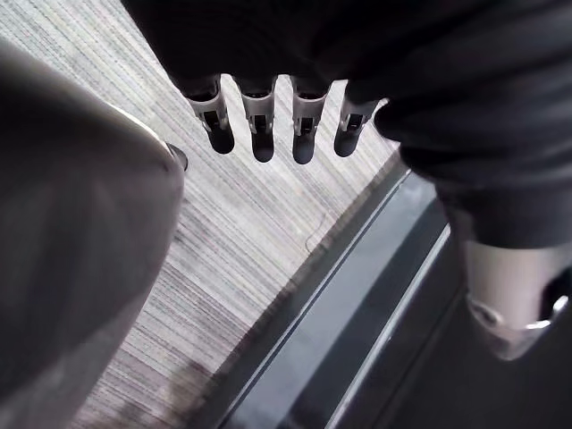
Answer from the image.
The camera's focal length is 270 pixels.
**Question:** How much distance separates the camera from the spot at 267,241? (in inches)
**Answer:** That's 25.1 in.

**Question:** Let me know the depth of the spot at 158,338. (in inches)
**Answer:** I'd estimate 21.5 in.

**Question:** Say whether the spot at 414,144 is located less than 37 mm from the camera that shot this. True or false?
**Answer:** false

